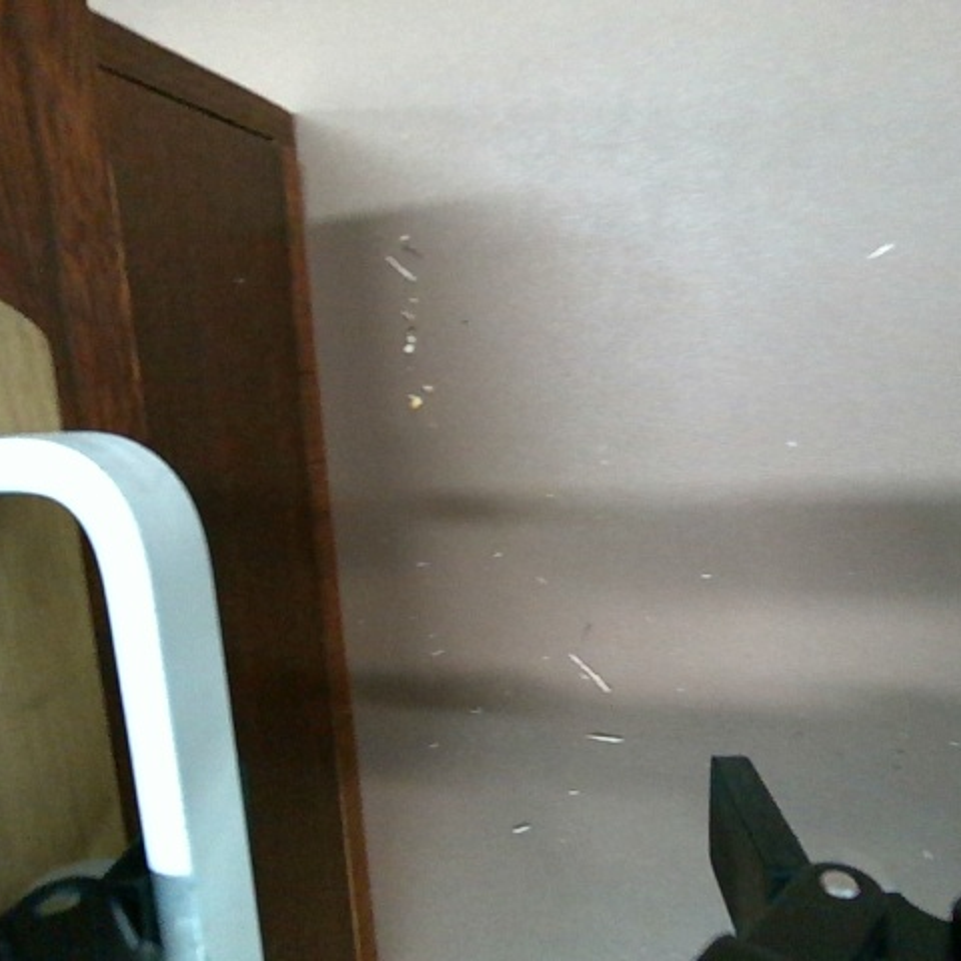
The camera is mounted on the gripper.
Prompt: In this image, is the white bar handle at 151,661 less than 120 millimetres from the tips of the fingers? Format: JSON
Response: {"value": true}

